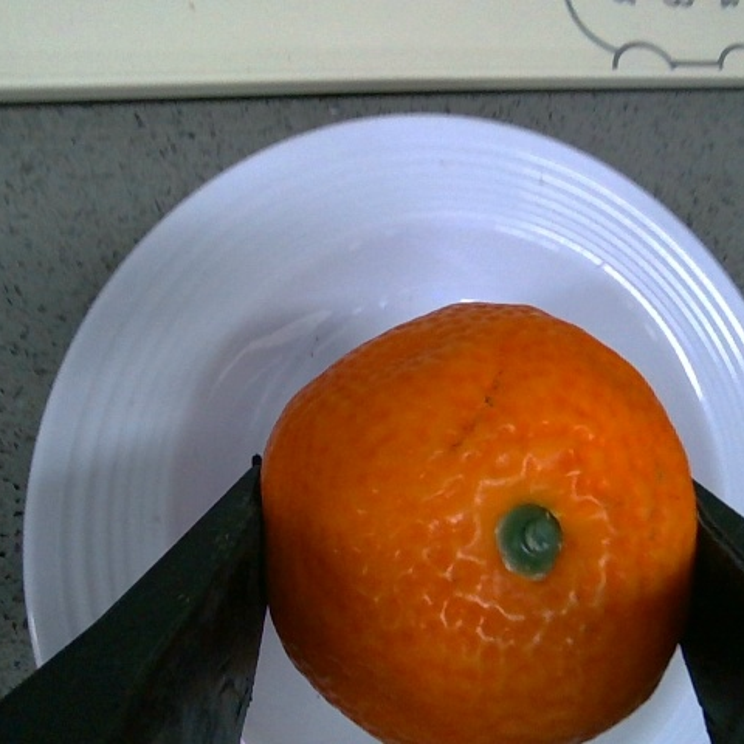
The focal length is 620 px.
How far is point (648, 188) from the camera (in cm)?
24.4
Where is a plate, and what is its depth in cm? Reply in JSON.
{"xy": [358, 265], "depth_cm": 17.3}
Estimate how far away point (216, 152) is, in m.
0.192
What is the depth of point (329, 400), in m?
0.086
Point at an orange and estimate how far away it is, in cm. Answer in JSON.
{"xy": [476, 526], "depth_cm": 7.3}
